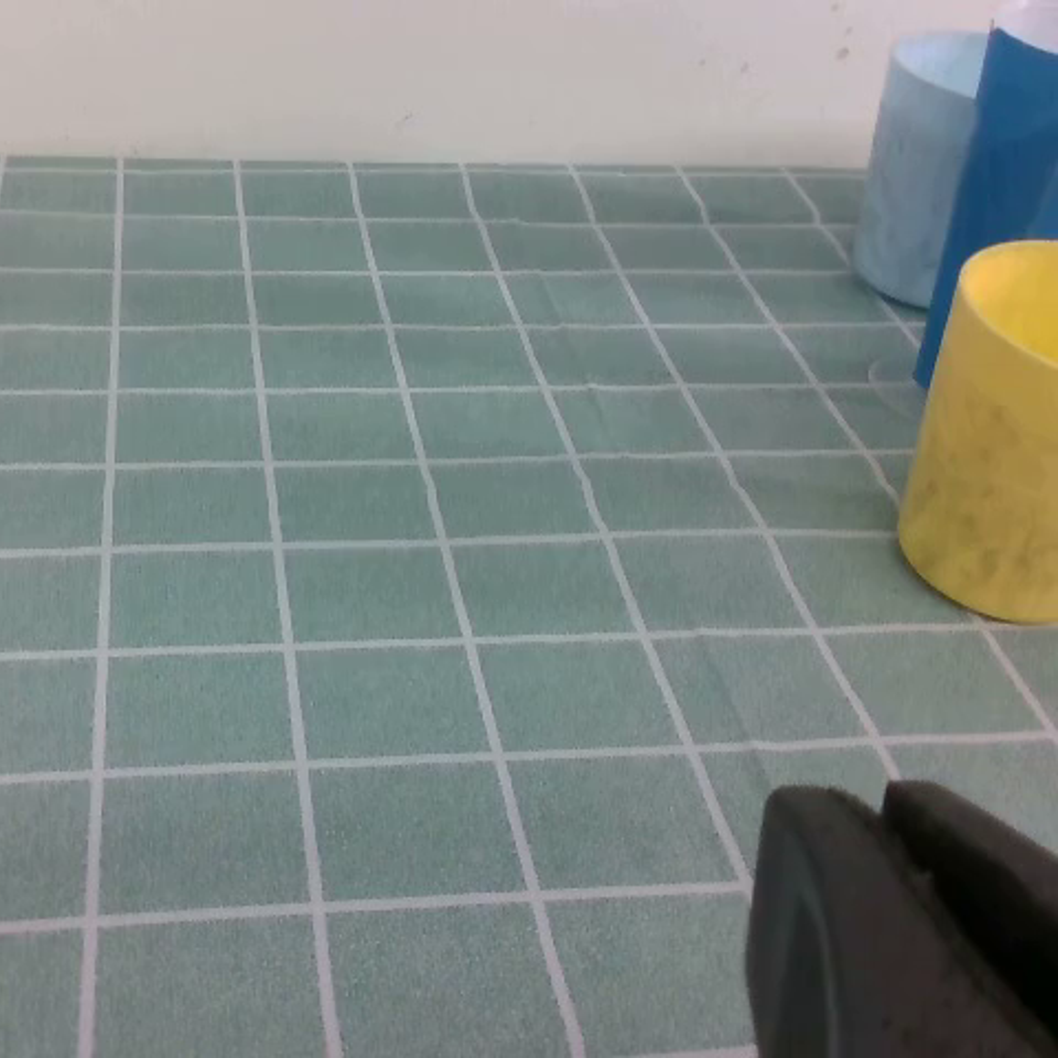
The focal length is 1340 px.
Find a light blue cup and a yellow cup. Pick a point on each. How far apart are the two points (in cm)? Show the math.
Light blue cup: at (915, 173), depth ≈ 51.4 cm
Yellow cup: at (988, 463), depth ≈ 37.3 cm
Gap across the image ≈ 12.5 cm
Depth gap = 51.4 − 37.3 = 14.1 cm
Straight-line distance = √(gap across the image² + depth gap²) = √(12.5² + 14.1²) = 18.8 cm
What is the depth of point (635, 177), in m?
0.64
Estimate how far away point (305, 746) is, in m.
0.34
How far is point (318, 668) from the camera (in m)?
0.36
